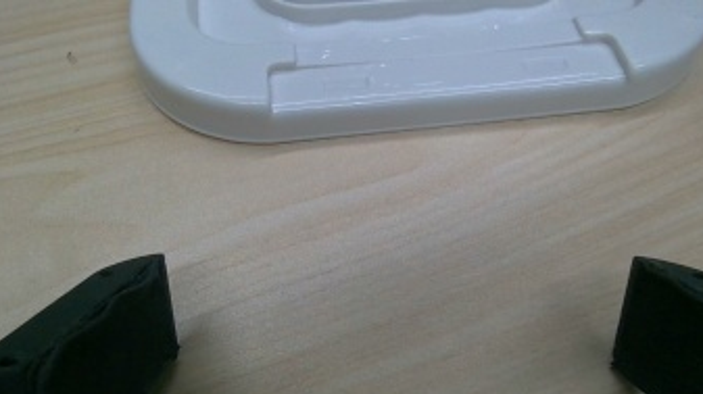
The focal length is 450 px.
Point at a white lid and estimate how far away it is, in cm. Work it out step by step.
Location: (434, 71)
Edges: (140, 71), (687, 71)
Span in pixels = 687 - 140 = 547 px
Real span ≈ 14.7 cm
Distance from the camera = focal length · real span / span in pixels = 450 · 14.7 / 547 = 12.1 cm
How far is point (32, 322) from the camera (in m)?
0.06
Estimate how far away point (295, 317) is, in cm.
10.0
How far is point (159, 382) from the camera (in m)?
0.09
